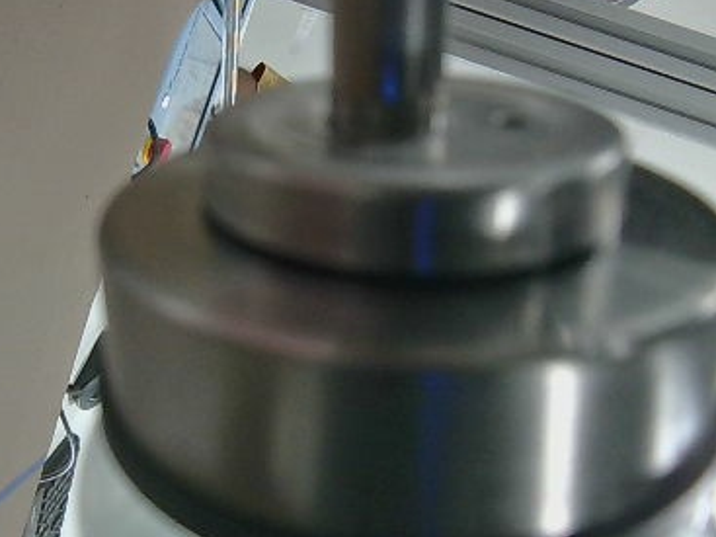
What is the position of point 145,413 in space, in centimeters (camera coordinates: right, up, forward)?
(-6.1, -4.2, 25.6)

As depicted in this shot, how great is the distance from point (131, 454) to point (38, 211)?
0.26m

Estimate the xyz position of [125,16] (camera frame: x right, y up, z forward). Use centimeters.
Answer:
(-13.4, 14.5, 51.0)

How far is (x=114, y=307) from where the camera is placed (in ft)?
0.89

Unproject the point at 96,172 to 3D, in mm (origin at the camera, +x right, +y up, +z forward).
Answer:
(-165, 60, 558)

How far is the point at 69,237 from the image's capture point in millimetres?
552

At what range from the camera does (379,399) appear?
229mm

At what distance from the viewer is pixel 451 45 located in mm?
573

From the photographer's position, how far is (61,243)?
1.781 ft

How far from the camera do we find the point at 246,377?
0.769 ft

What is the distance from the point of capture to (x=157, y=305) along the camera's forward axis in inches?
9.98

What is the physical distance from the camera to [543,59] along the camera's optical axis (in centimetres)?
57.3

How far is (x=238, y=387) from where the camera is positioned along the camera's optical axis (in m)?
0.23

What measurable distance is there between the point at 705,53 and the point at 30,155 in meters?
0.40
